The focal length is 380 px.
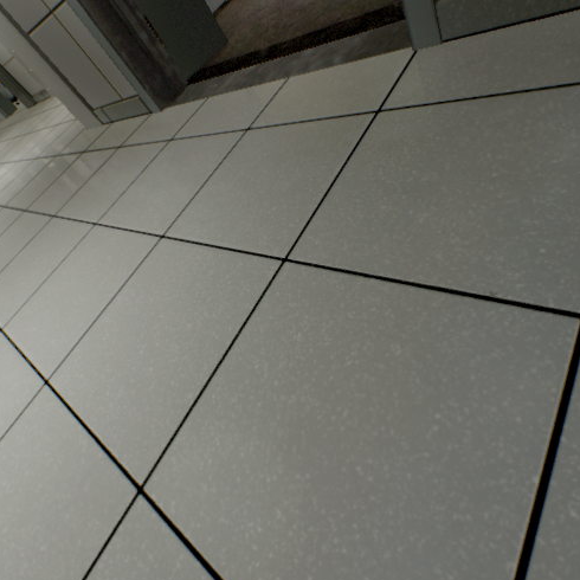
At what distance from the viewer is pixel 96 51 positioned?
181cm

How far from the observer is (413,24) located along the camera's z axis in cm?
102

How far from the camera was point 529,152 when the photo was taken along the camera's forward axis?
694mm

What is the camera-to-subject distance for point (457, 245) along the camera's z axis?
0.65m

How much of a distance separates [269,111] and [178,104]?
2.75 feet

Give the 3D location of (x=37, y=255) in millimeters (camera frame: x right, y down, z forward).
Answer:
(-1089, -152, 1540)

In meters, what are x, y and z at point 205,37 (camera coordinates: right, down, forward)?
(-0.48, -1.43, 2.01)

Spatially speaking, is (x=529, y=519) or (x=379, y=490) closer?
(x=529, y=519)

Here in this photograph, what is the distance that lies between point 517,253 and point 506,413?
0.24 metres

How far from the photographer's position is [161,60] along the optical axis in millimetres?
1849

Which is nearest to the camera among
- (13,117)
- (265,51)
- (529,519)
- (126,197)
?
(529,519)

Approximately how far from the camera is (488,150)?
738 millimetres

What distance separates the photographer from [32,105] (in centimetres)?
551

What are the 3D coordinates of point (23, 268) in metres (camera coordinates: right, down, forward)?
(-1.14, -0.10, 1.53)

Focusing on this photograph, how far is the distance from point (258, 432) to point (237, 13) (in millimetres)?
2873

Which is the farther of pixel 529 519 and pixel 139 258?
pixel 139 258

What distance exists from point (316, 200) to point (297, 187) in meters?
0.09

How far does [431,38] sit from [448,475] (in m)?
1.09

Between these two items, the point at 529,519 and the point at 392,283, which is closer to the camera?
the point at 529,519

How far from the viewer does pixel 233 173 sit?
1.15 meters

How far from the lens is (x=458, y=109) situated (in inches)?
33.3

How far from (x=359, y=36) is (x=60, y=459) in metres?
1.55

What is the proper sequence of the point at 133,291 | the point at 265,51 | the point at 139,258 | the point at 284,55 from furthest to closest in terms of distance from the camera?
1. the point at 265,51
2. the point at 284,55
3. the point at 139,258
4. the point at 133,291
